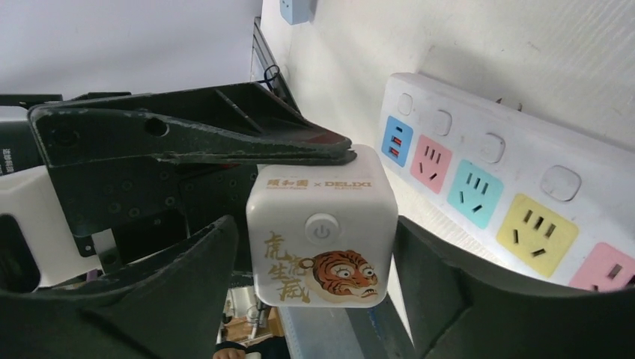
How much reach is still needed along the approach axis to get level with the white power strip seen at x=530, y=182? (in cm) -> 2.3 centimeters
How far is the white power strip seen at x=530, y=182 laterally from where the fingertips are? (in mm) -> Right 110 millimeters
